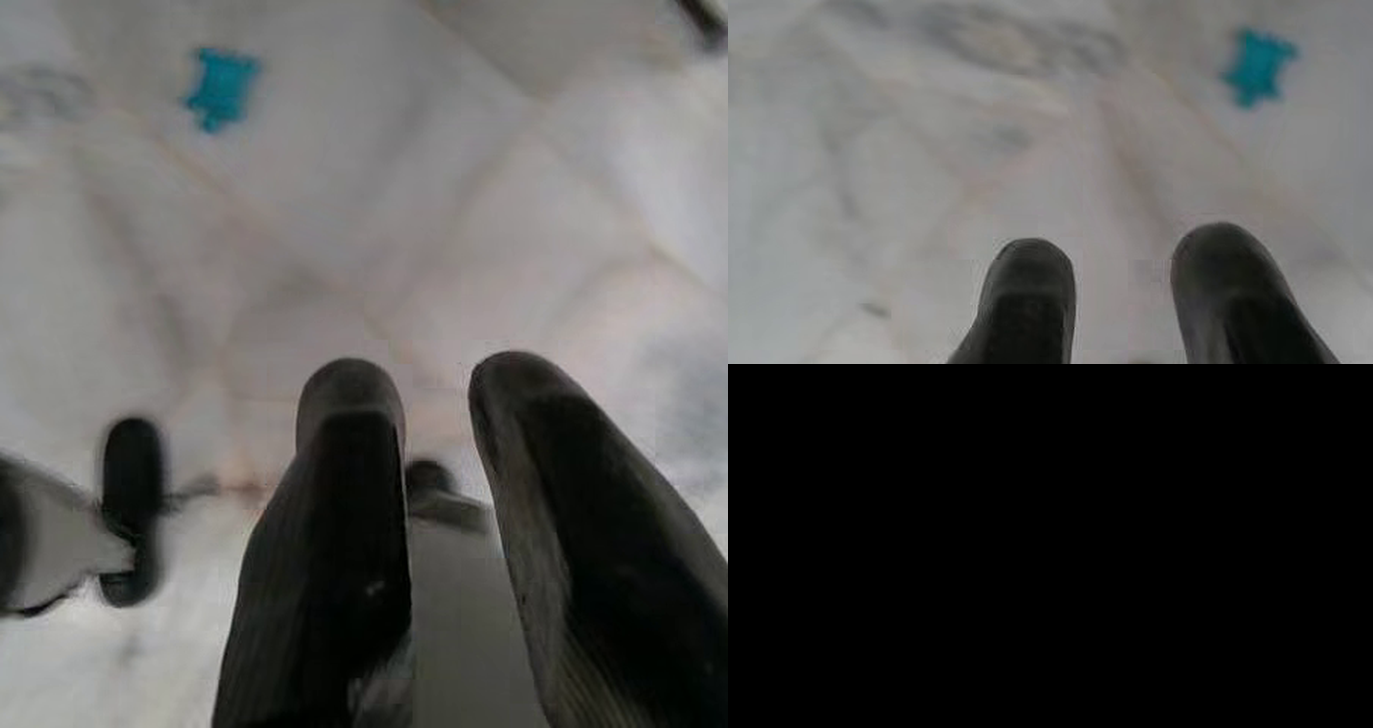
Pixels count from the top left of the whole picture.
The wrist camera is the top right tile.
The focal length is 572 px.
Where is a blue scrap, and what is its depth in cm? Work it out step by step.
Pixel: (1259, 67)
Opposite edges: (1231, 59), (1280, 81)
Size in pixels = sqrt((1280 - 1231)^2 + (81 - 59)^2) = 54 px
Physical size: about 6.5 cm
Depth = focal length * physical size / size in pixels = 572 * 6.5 / 54 = 68.9 cm
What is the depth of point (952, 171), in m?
0.673
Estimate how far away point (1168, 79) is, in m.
0.669
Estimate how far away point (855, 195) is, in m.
0.694
